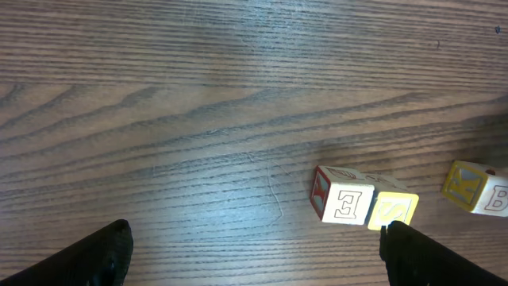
* **side offset from the jaws to the yellow-faced block near (395, 203):** right: 10 cm
* **remaining gripper advance to the yellow-faced block near (395, 203):** 7 cm
